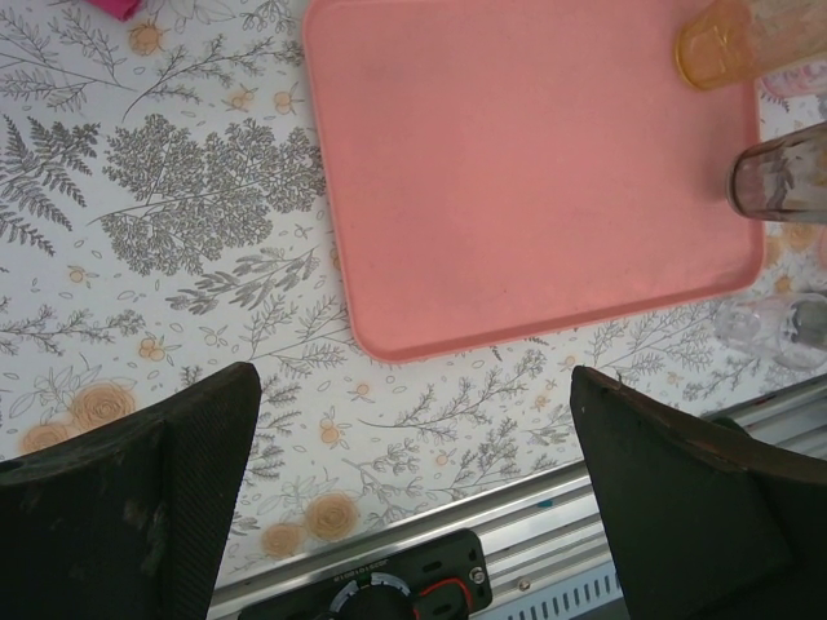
the salmon-pink plastic tray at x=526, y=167 offset from fingertips along pointing direction - 263 mm
the salmon-pink plastic tray left or right of hand - right
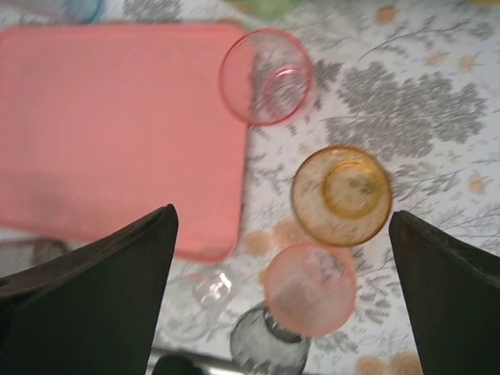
the salmon-pink plastic tray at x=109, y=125 offset from fingertips along pointing direction - 262 mm
the salmon-pink plastic tray left or right of hand - left
